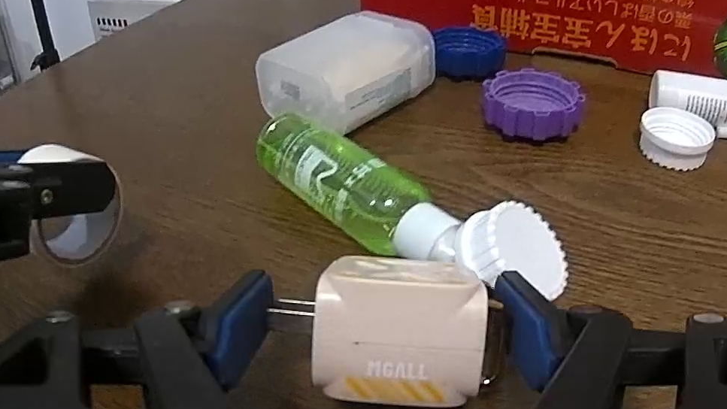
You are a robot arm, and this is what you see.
the white cube-shaped adapter - width: 1.6 in
distance camera to the white cube-shaped adapter: 4.8 in
